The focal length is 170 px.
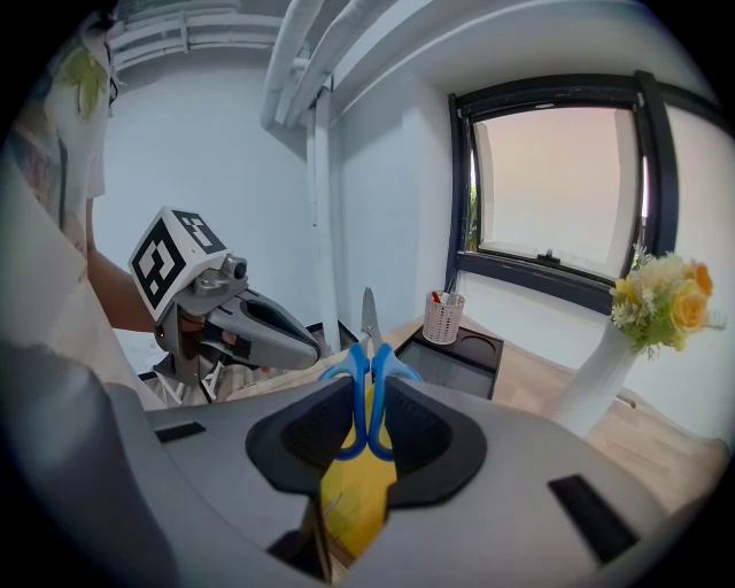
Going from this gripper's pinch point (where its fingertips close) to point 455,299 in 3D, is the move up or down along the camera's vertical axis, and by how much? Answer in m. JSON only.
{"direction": "up", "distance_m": 0.038}

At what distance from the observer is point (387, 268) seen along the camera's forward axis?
3.111 feet

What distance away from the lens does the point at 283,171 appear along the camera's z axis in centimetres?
119.6

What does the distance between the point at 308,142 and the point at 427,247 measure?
1127 millimetres

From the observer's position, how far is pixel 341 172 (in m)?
1.131

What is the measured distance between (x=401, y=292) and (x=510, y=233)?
2.231ft

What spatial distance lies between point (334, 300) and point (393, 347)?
92.2 cm

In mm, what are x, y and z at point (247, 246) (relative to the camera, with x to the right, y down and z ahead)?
(-1010, -380, 1231)

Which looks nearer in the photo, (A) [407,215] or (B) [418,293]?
(A) [407,215]

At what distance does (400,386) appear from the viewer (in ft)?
0.312

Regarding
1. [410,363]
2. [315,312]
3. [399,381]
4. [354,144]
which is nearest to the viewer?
[399,381]

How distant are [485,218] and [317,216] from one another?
3.402 ft

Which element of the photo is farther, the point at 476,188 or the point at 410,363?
the point at 476,188

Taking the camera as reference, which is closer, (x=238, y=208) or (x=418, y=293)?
(x=418, y=293)

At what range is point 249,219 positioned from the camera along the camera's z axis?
46.44 inches

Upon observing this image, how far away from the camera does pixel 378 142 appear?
759mm

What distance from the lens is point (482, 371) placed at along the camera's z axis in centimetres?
29.0

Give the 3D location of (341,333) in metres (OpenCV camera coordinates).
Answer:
(-0.301, 0.436, 1.791)

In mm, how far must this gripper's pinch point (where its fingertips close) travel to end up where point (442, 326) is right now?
290

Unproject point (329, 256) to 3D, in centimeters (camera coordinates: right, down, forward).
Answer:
(-28.8, -25.1, 118.4)

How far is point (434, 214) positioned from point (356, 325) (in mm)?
1091

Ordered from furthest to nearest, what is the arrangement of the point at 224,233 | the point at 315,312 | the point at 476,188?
the point at 315,312
the point at 224,233
the point at 476,188

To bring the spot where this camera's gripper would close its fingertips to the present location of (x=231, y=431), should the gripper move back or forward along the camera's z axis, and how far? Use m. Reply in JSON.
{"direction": "back", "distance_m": 0.066}

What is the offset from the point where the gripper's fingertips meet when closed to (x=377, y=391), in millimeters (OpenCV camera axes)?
(12, 16, 5)

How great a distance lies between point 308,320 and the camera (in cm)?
175.4

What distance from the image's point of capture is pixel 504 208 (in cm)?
72.9

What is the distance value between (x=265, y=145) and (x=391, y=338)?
1.715 m
